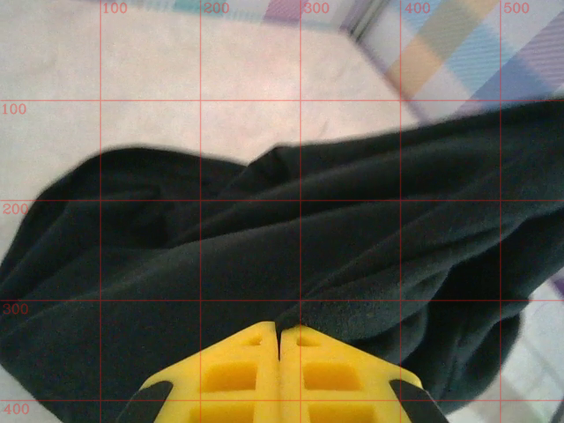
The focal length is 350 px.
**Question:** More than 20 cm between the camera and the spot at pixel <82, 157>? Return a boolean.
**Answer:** true

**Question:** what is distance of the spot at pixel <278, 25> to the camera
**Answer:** Maybe 63 cm.

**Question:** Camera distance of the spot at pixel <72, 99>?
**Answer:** Depth: 35 cm.

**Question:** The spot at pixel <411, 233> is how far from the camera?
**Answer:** 10 cm.

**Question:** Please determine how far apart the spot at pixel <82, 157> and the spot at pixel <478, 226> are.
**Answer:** 33 cm

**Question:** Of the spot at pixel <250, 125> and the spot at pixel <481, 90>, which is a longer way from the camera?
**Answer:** My answer is the spot at pixel <481, 90>.

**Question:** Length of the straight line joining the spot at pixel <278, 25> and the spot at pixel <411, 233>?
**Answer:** Roughly 63 cm.

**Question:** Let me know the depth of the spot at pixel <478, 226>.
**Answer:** About 10 cm from the camera.

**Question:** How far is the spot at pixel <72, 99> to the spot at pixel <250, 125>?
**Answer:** Somewhere around 20 cm.

